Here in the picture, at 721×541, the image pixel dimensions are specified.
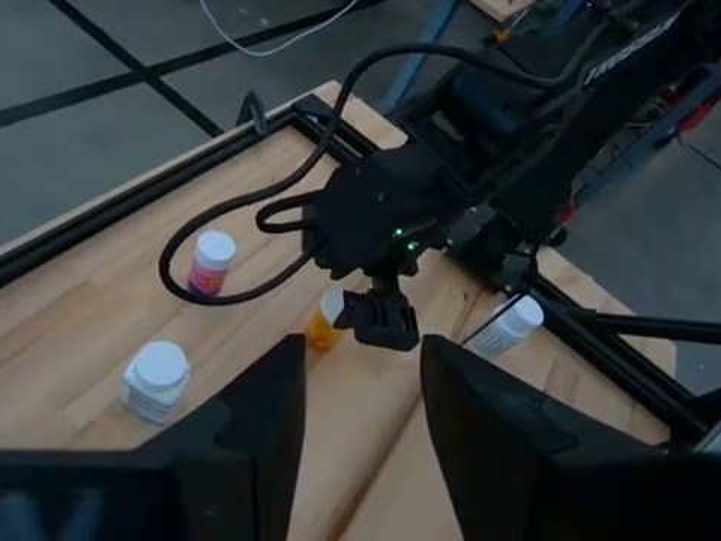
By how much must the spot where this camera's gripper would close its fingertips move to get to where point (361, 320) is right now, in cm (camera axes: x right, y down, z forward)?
(-0.2, 2.0, 28.3)

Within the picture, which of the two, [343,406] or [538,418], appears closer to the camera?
[538,418]

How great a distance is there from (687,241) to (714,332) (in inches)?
122.00

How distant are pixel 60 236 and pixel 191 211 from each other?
0.505 feet

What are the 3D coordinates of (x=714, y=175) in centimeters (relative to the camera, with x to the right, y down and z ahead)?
(290.1, -78.5, 421.2)

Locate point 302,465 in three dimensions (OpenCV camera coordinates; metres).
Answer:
(-0.057, 0.189, 0.468)

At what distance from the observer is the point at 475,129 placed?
0.332 metres

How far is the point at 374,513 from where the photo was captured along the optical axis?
0.428 m

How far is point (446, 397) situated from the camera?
9.0 centimetres

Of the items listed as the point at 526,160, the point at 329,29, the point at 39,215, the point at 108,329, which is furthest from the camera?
the point at 329,29

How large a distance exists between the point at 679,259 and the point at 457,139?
129.96 inches

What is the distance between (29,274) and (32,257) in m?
0.017

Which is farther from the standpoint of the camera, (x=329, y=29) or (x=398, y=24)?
(x=398, y=24)

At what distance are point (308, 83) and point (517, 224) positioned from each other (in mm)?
2170

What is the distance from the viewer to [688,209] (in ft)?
11.725

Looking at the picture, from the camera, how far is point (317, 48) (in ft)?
9.269

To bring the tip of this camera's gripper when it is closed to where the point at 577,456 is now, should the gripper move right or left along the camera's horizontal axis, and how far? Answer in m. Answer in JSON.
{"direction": "right", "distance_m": 0.024}

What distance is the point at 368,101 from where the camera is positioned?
2710 millimetres

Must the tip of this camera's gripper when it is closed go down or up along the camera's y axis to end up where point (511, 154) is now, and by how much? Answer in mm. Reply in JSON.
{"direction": "up", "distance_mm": 96}

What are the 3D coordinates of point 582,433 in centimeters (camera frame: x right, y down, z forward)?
(2.9, 2.1, 6.6)

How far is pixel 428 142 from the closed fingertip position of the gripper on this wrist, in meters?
0.255

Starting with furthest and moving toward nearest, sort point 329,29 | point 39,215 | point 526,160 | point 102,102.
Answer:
point 329,29
point 102,102
point 39,215
point 526,160

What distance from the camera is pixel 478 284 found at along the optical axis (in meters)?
0.741

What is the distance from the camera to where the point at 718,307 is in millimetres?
2917

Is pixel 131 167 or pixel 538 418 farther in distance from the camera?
pixel 131 167

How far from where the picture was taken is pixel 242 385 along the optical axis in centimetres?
7.6

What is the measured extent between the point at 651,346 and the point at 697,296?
2511 mm
